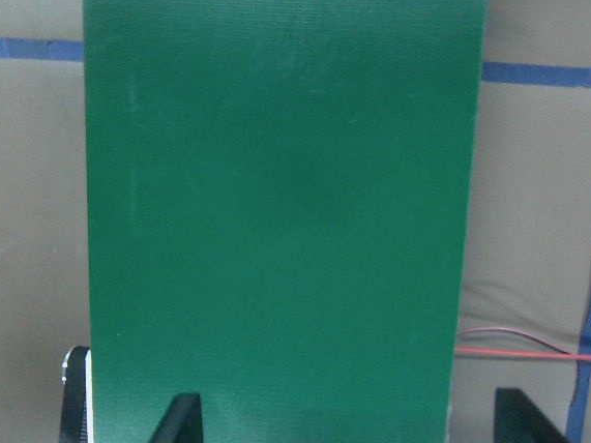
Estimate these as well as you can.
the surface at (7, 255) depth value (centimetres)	27.2
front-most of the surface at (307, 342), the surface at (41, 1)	surface at (307, 342)
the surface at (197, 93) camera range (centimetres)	18.3
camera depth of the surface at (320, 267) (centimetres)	19.1
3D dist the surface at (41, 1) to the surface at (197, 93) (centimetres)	13.4
